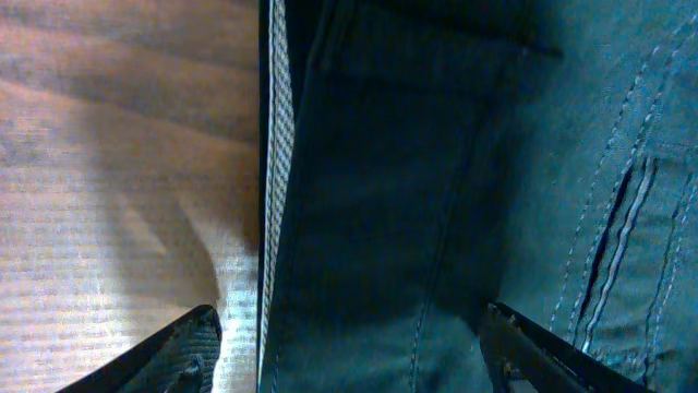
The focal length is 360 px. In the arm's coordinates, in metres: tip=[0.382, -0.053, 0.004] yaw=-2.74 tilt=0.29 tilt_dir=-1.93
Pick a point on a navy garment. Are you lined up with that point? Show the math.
Navy garment: at (493, 181)
Where the gripper would land: (347, 322)
Offset right in the image ≈ 0.038 m
Offset up in the image ≈ 0.037 m
Image right, in the arm's axes = (cos(yaw), sin(yaw)) = (cos(-2.74), sin(-2.74)) = (-0.920, -0.391)
Image up, in the arm's axes = (-sin(yaw), cos(yaw)) = (0.391, -0.920)
Move = offset right × image right + offset up × image up = 0.038 × (-0.920, -0.391) + 0.037 × (0.391, -0.920) = (-0.020, -0.049) m
Target = tip + move = (0.382, -0.053) + (-0.020, -0.049) = (0.362, -0.102) m
Length of the move = √((-0.020)² + (-0.049)²) = 0.053 m
Lined up (within 0.02 m)? 0.053 ≥ 0.02, so no
